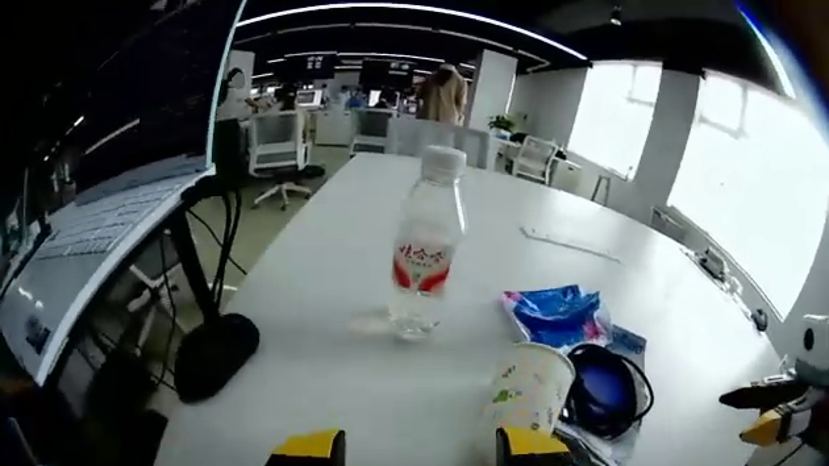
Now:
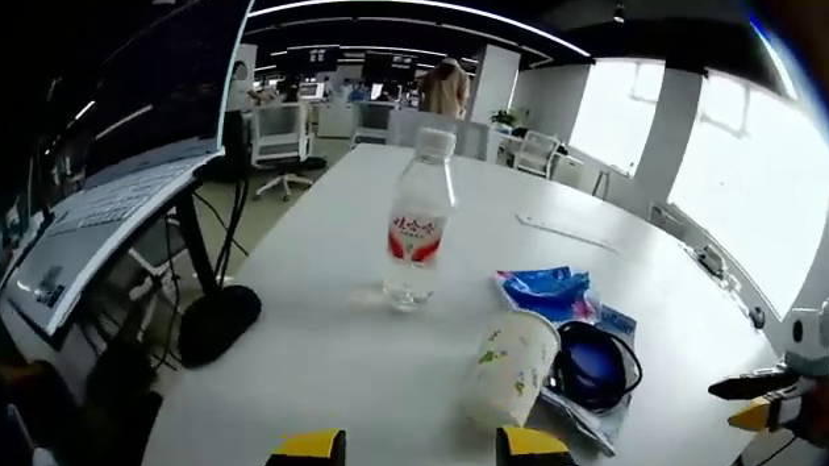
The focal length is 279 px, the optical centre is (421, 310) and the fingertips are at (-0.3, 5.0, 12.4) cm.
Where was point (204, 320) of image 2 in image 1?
[200, 353]
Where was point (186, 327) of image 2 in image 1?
[182, 357]
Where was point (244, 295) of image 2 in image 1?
[241, 324]
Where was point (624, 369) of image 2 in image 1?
[635, 391]
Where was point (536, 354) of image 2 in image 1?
[551, 392]
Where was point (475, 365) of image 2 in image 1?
[488, 403]
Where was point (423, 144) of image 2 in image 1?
[430, 163]
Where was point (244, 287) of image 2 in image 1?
[241, 316]
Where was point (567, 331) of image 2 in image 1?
[579, 354]
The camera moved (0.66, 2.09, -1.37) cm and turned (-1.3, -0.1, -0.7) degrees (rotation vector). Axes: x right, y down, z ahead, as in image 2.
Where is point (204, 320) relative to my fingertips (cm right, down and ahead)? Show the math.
Same point in image 1: (200, 353)
Lens distortion: too large to triangulate
Depth ≈ 19.5 cm
Right of the camera ≈ -19.6 cm
Down from the camera ≈ 0.9 cm
From the fingertips = (right, down, depth) - fingertips = (-19.6, 0.9, 19.5) - (-0.3, 5.0, 12.4) = (-19.3, -4.1, 7.1) cm
Would closing now pinch that exact spot? no
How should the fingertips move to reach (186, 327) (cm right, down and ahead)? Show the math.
Same point in image 1: (182, 357)
Lens distortion: too large to triangulate
Depth ≈ 18.3 cm
Right of the camera ≈ -21.1 cm
Down from the camera ≈ 1.5 cm
From the fingertips = (right, down, depth) - fingertips = (-21.1, 1.5, 18.3) - (-0.3, 5.0, 12.4) = (-20.8, -3.5, 5.9) cm
Would closing now pinch that exact spot? no
